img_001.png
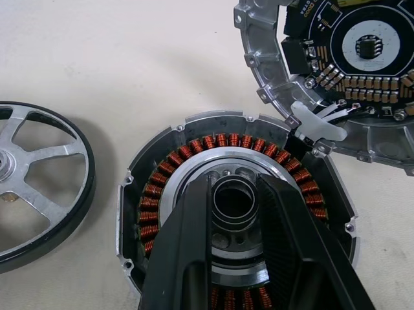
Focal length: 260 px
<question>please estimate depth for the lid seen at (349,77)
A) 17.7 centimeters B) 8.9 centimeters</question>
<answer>B</answer>
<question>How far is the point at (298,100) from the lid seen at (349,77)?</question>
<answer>2.2 centimeters</answer>
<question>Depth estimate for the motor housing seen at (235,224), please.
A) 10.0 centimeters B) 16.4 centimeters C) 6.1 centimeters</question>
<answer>A</answer>
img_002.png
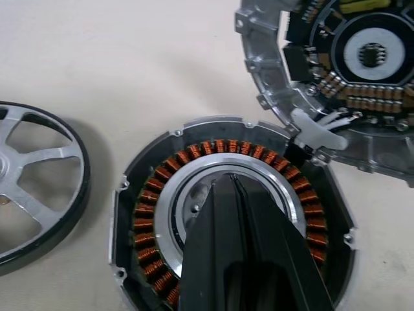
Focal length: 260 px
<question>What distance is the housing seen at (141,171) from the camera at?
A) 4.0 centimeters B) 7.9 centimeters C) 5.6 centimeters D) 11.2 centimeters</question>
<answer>D</answer>
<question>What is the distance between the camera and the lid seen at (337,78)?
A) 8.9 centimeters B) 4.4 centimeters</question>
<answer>A</answer>
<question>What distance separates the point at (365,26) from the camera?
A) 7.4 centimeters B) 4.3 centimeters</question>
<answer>A</answer>
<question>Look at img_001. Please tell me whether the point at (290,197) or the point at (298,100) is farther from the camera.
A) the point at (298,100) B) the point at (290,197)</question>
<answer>A</answer>
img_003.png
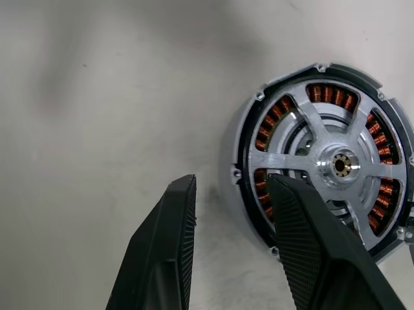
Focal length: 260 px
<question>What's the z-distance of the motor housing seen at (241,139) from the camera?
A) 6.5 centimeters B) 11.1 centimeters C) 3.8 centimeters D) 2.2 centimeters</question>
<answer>B</answer>
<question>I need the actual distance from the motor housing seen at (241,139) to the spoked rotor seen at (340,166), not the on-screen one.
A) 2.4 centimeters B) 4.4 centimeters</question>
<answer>B</answer>
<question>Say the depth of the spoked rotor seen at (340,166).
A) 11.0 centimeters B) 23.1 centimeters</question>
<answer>A</answer>
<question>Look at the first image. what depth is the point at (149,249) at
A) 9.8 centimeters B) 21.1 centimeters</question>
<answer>A</answer>
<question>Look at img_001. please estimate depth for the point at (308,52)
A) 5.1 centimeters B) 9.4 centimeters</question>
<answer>B</answer>
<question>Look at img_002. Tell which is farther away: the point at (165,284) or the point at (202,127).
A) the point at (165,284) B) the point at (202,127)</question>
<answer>B</answer>
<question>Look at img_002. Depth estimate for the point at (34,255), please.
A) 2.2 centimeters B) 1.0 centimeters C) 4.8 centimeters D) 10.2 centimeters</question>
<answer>D</answer>
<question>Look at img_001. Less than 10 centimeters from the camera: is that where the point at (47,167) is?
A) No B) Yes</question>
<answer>A</answer>
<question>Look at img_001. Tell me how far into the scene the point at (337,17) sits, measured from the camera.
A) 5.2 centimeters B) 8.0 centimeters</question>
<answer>B</answer>
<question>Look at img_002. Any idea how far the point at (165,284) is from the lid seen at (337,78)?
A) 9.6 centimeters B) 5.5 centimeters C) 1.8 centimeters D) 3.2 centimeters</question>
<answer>A</answer>
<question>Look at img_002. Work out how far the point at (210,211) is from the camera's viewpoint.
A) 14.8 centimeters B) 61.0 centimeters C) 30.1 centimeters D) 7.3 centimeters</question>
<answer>D</answer>
